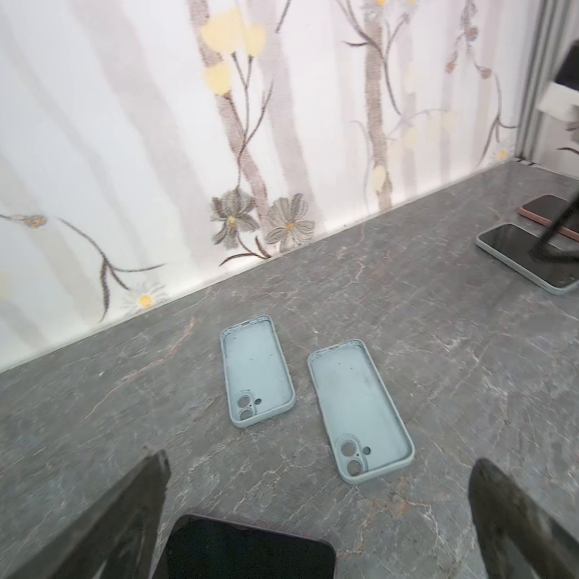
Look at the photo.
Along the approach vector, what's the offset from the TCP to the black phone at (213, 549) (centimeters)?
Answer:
8.9
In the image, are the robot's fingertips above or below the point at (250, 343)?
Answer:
Below.
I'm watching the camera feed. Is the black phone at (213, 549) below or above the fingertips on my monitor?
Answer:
Below.
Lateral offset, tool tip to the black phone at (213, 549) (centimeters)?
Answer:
8.4 left
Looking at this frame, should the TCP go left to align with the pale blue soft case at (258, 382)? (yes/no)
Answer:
Yes.
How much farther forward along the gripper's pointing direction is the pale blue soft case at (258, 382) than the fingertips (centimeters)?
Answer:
24.1
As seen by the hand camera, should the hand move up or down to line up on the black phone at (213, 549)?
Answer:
down
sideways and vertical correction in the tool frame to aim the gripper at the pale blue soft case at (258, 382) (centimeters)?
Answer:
6.6 left, 18.7 down
